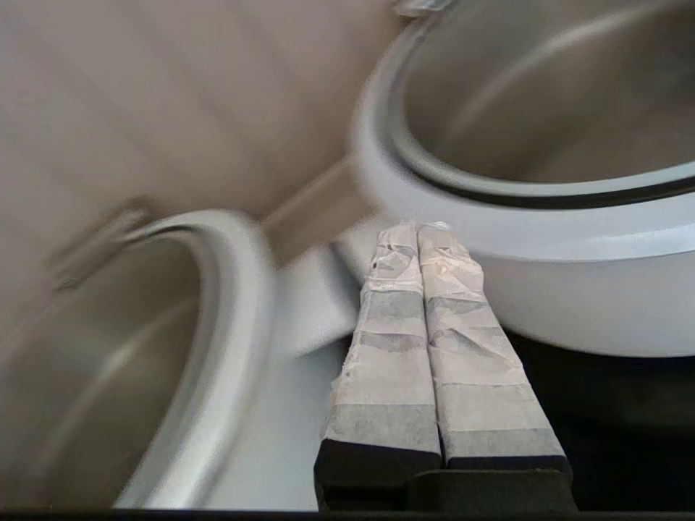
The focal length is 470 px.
### Depth of the spot at pixel <268, 437> from the viewer in m? Number only.
0.252

### I need to know: is the spot at pixel <145, 51> over 0.8 meters from the camera? (yes/no)
no

### What's the distance from my viewpoint to the spot at pixel <9, 139> in m? Number only.
0.423

### what depth is the spot at pixel <185, 280> at
Measure in m. Number only.
0.424

### How far is the spot at pixel <570, 365> from me, looking through this camera in m? Number only.
0.264

### What distance separates the spot at pixel <268, 437> from the spot at pixel <321, 383> in m? Number only.
0.056

### Let me know whether the spot at pixel <497, 24> is farther from the camera than 0.17 meters. (yes/no)
yes

